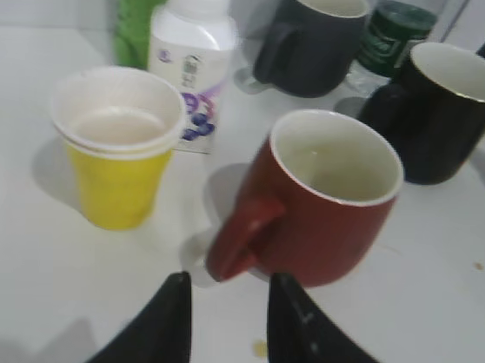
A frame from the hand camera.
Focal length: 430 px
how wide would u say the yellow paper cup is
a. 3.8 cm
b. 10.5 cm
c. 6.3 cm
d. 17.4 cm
c. 6.3 cm

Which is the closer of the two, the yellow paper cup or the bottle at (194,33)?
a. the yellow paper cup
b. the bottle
a. the yellow paper cup

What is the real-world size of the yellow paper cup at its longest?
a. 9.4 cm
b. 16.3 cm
a. 9.4 cm

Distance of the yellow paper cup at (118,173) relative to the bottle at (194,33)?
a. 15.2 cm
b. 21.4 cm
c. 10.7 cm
c. 10.7 cm

